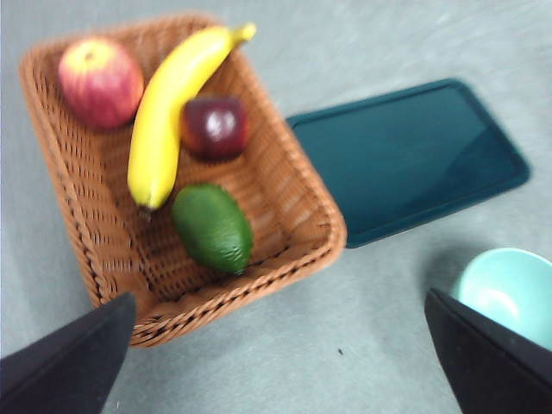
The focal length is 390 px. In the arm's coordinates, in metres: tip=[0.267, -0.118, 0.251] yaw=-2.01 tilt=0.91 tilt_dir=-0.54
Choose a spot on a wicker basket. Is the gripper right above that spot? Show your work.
Wicker basket: at (302, 202)
Going straight down, the gripper lands at: (248, 388)
Error right in the picture ~ 0.038 m
Error up in the picture ~ 0.144 m
Picture right, in the arm's axes = (cos(yaw), sin(yaw)) = (cos(-2.01), sin(-2.01)) = (-0.425, -0.905)
Picture up, in the arm's axes = (-sin(yaw), cos(yaw)) = (0.905, -0.425)
Move = error right * picture right + error up * picture up = 0.038 * (-0.425, -0.905) + 0.144 * (0.905, -0.425) = (0.114, -0.096) m
Goal = tip + move = (0.267, -0.118) + (0.114, -0.096) = (0.381, -0.214) m
Distance to move = sqrt(0.114**2 + (-0.096)**2) = 0.149 m
Lined up (within 0.02 m)? 0.149 >= 0.02, so no
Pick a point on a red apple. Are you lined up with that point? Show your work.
Red apple: at (100, 81)
Going straight down, the gripper lands at: (248, 388)
Error right in the picture ~ -0.140 m
Error up in the picture ~ 0.227 m
Picture right, in the arm's axes = (cos(yaw), sin(yaw)) = (cos(-2.01), sin(-2.01)) = (-0.425, -0.905)
Picture up, in the arm's axes = (-sin(yaw), cos(yaw)) = (0.905, -0.425)
Move = error right * picture right + error up * picture up = -0.140 * (-0.425, -0.905) + 0.227 * (0.905, -0.425) = (0.265, 0.030) m
Goal = tip + move = (0.267, -0.118) + (0.265, 0.030) = (0.532, -0.088) m
Distance to move = sqrt(0.265**2 + 0.030**2) = 0.267 m
Lined up (within 0.02 m)? 0.267 >= 0.02, so no
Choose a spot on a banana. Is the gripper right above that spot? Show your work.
Banana: at (169, 108)
Going straight down, the gripper lands at: (248, 388)
Error right in the picture ~ -0.085 m
Error up in the picture ~ 0.224 m
Picture right, in the arm's axes = (cos(yaw), sin(yaw)) = (cos(-2.01), sin(-2.01)) = (-0.425, -0.905)
Picture up, in the arm's axes = (-sin(yaw), cos(yaw)) = (0.905, -0.425)
Move = error right * picture right + error up * picture up = -0.085 * (-0.425, -0.905) + 0.224 * (0.905, -0.425) = (0.239, -0.018) m
Goal = tip + move = (0.267, -0.118) + (0.239, -0.018) = (0.506, -0.136) m
Distance to move = sqrt(0.239**2 + (-0.018)**2) = 0.240 m
Lined up (within 0.02 m)? 0.240 >= 0.02, so no
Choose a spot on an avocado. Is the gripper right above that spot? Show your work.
Avocado: at (212, 227)
Going straight down, the gripper lands at: (248, 388)
Error right in the picture ~ -0.036 m
Error up in the picture ~ 0.108 m
Picture right, in the arm's axes = (cos(yaw), sin(yaw)) = (cos(-2.01), sin(-2.01)) = (-0.425, -0.905)
Picture up, in the arm's axes = (-sin(yaw), cos(yaw)) = (0.905, -0.425)
Move = error right * picture right + error up * picture up = -0.036 * (-0.425, -0.905) + 0.108 * (0.905, -0.425) = (0.113, -0.013) m
Goal = tip + move = (0.267, -0.118) + (0.113, -0.013) = (0.380, -0.131) m
Distance to move = sqrt(0.113**2 + (-0.013)**2) = 0.114 m
Lined up (within 0.02 m)? 0.114 >= 0.02, so no
